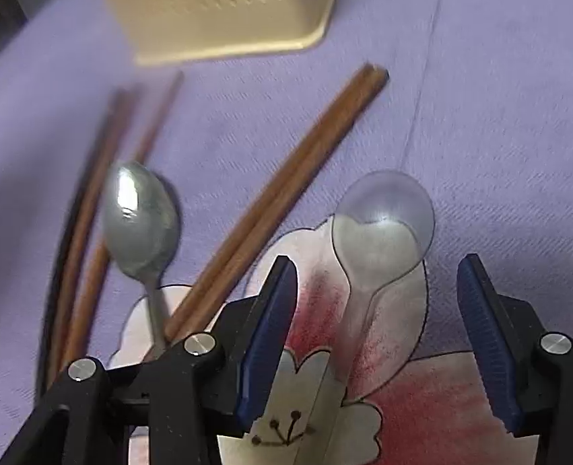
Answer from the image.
Who's closer to the camera, the spot at <365, 431> or the spot at <480, 79>?
a: the spot at <365, 431>
b: the spot at <480, 79>
Answer: a
Who's closer to the camera, the spot at <305, 149> or the spot at <332, 324>?
a: the spot at <305, 149>
b: the spot at <332, 324>
Answer: b
Who's closer to the camera, the spot at <448, 200> or the spot at <352, 121>?
a: the spot at <448, 200>
b: the spot at <352, 121>
Answer: a
